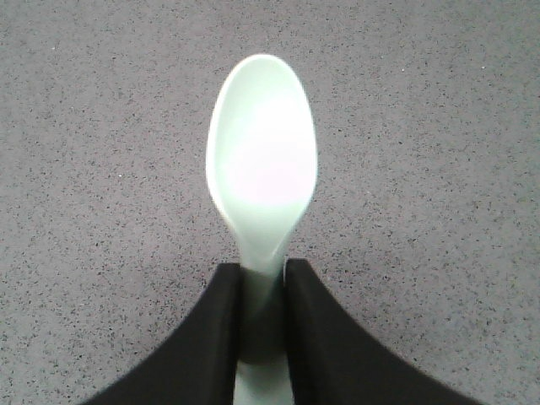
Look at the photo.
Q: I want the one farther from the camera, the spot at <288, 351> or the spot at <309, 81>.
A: The spot at <309, 81>
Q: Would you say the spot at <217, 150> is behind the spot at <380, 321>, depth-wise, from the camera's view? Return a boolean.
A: False
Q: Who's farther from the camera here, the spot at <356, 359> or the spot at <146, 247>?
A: The spot at <146, 247>
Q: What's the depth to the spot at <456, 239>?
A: Roughly 15.6 inches
